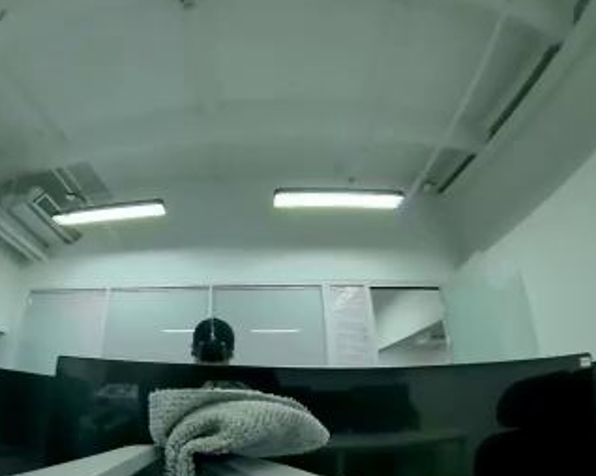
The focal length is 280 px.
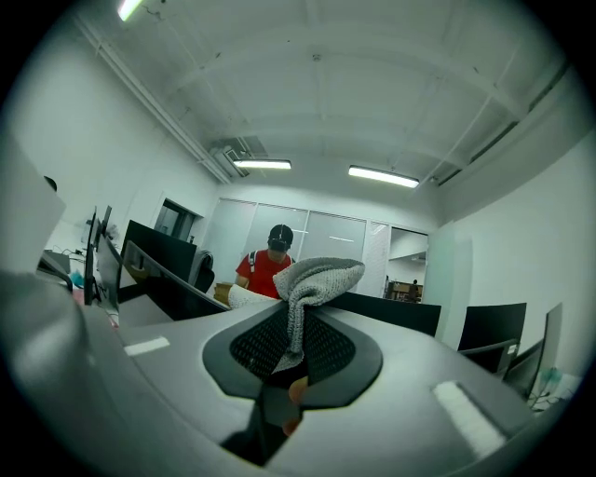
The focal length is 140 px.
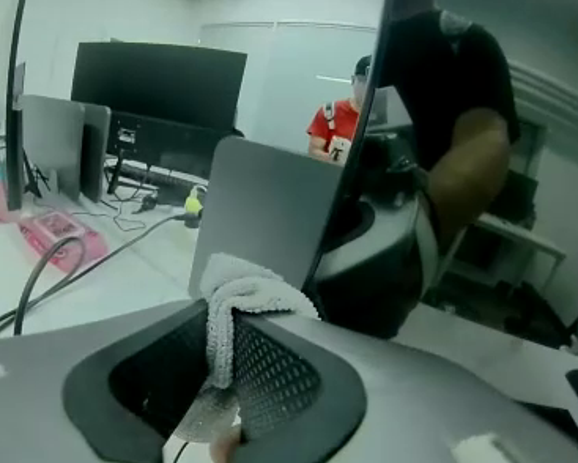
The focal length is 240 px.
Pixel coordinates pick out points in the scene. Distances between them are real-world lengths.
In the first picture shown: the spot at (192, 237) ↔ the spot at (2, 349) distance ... 2.76 m
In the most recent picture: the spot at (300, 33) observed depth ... 2.13 m
